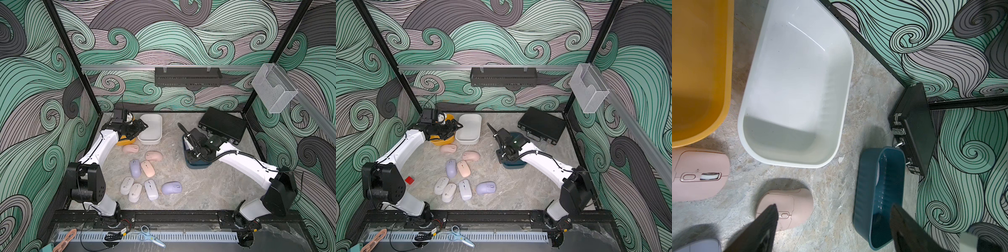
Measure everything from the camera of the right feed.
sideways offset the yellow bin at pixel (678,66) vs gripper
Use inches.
left: 7.4 in

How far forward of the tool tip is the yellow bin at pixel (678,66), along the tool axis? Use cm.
12.3 cm

